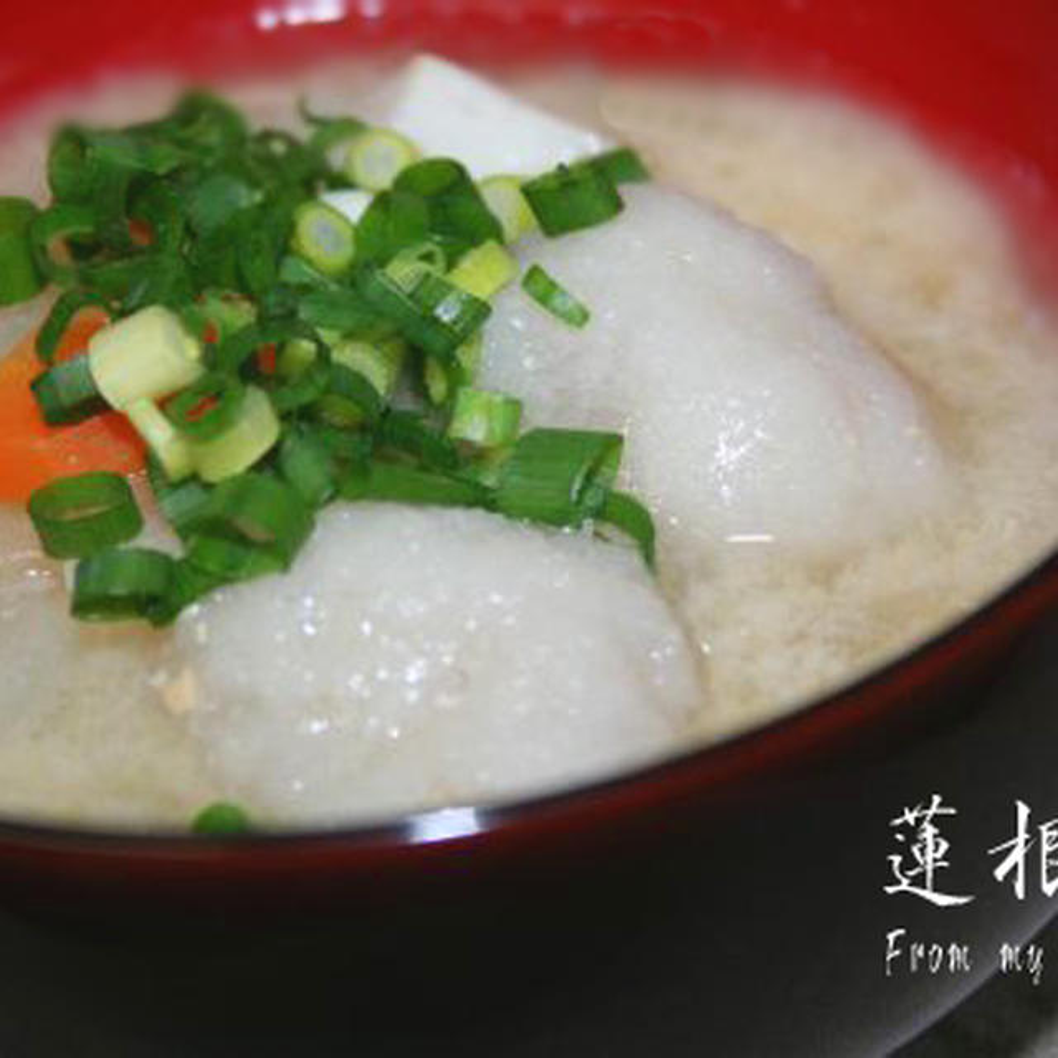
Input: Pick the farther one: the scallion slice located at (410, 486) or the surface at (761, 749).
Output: the scallion slice located at (410, 486)
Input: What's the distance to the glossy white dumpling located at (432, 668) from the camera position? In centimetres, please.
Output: 26.8 cm
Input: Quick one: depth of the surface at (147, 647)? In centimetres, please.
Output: 28.1 cm
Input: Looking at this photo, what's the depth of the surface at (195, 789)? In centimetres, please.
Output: 27.2 cm
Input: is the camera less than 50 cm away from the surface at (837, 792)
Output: yes
